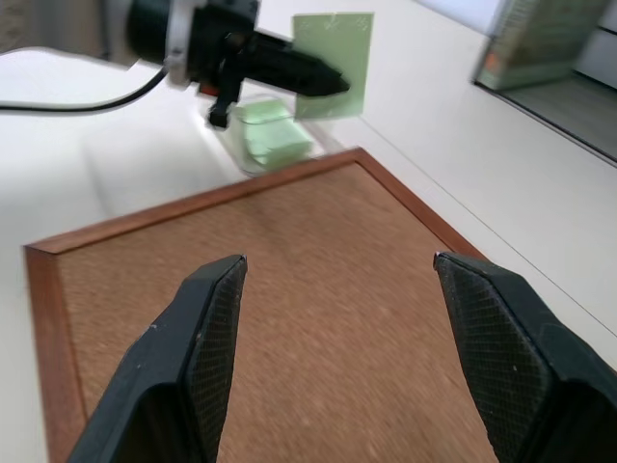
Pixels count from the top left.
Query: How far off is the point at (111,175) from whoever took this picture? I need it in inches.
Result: 12.6 in
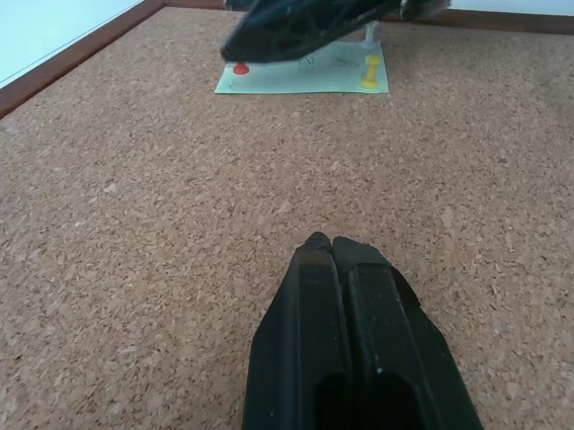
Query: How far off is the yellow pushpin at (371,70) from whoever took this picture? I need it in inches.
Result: 7.1 in
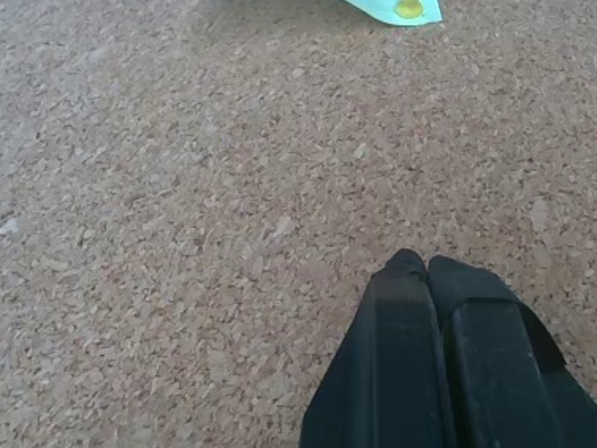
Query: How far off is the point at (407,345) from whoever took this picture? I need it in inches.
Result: 2.9 in
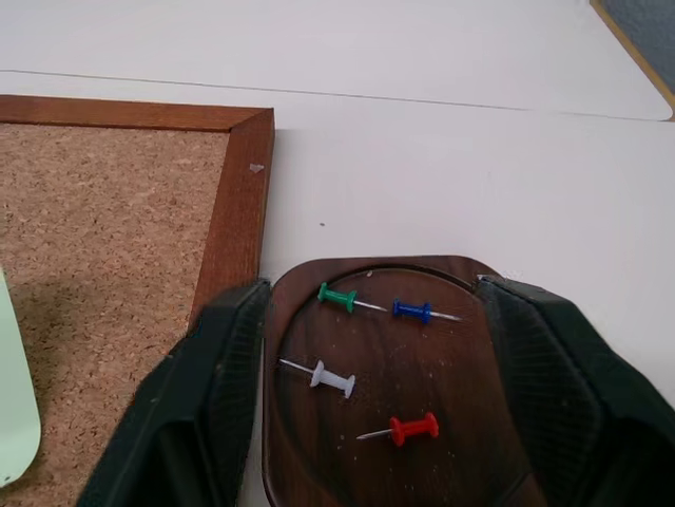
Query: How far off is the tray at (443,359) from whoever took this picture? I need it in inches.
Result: 5.5 in
